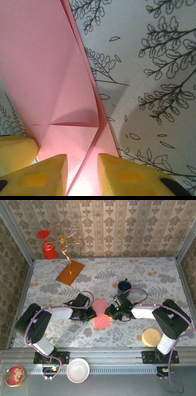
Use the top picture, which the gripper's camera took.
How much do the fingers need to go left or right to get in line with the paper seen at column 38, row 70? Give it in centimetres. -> 3.0 centimetres left
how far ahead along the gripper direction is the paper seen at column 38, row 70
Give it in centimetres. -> ~3.8 centimetres
